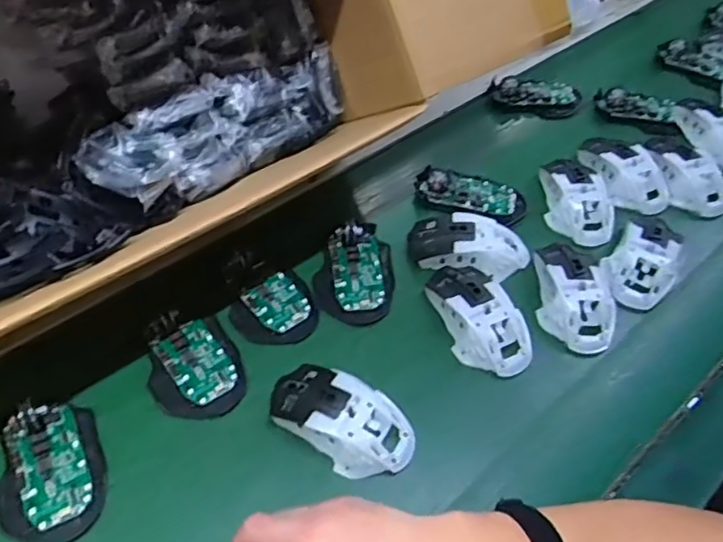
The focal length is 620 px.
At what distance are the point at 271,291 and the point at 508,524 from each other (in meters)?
0.288

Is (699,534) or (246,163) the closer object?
(699,534)

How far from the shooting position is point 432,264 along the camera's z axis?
0.588 metres

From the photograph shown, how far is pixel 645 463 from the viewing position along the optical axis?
19.03 inches

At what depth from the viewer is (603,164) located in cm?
67.4

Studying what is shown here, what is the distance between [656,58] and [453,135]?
350 mm

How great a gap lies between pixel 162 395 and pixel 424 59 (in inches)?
17.78

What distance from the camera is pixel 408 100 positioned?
55.7 centimetres

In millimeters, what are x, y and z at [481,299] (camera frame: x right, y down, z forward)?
(103, 25, 537)

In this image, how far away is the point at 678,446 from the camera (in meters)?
0.491

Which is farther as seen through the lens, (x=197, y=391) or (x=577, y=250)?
(x=577, y=250)

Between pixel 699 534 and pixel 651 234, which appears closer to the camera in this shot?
pixel 699 534

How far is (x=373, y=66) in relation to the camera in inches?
22.55

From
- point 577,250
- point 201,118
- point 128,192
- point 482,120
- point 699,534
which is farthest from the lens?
point 482,120

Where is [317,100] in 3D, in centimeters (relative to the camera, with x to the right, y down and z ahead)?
(-4.3, -16.7, 61.1)

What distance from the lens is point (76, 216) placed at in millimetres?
492

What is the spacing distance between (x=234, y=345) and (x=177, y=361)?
0.160 ft

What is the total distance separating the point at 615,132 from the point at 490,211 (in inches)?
8.21

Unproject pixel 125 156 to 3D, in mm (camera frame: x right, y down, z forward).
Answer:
(-188, -91, 497)

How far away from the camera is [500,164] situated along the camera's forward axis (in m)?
0.789

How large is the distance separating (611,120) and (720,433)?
0.398m

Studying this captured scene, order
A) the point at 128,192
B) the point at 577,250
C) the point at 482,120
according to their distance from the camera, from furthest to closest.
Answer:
the point at 482,120
the point at 577,250
the point at 128,192

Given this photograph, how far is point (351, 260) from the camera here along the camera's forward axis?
58.9cm
